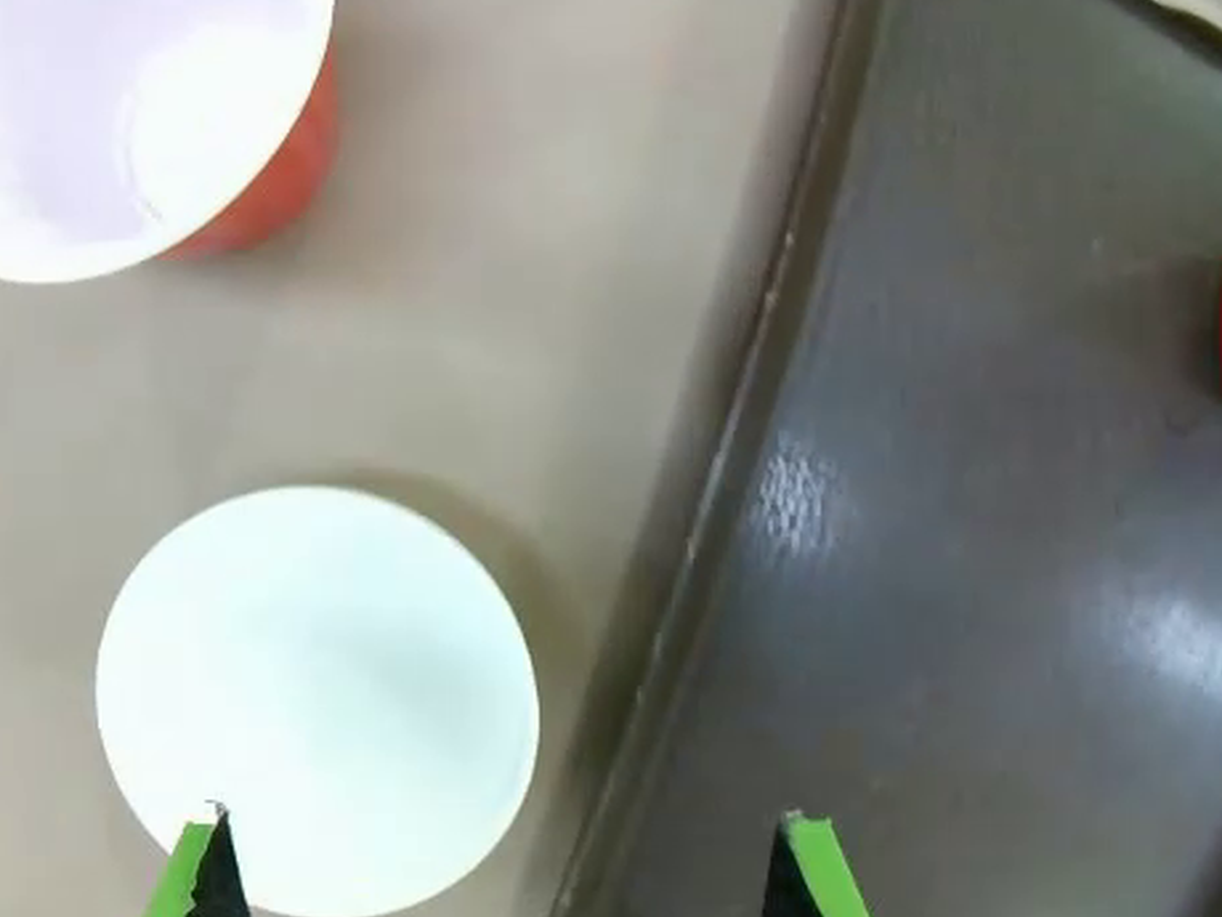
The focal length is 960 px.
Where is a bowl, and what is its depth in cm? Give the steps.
Pixel: (317, 695)
Edges: (130, 573), (510, 823)
Size in pixels = sqrt((510 - 130)^2 + (823 - 573)^2) = 455 px
Real size ≈ 11.3 cm
Distance = focal length * real size / size in pixels = 960 * 11.3 / 455 = 23.8 cm
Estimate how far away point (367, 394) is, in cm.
26.4
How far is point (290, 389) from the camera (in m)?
0.264
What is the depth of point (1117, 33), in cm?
22.9
